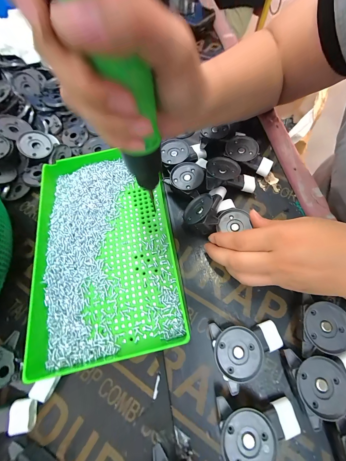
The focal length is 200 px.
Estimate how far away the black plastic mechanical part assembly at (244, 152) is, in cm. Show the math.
Edges: (227, 140), (272, 166)
True span ≈ 7.2 cm
Span in the image = sqrt((272 - 227)^2 + (166 - 140)^2) = 52 px
Distance from the camera = focal length * true span / span in the image = 200 * 7.2 / 52 = 27.7 cm
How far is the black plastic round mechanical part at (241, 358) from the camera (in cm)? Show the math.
Edges: (234, 325), (234, 395)
True span ≈ 6.7 cm
Span in the image = 395 - 325 = 70 px
Distance from the camera = focal length * true span / span in the image = 200 * 6.7 / 70 = 19.1 cm
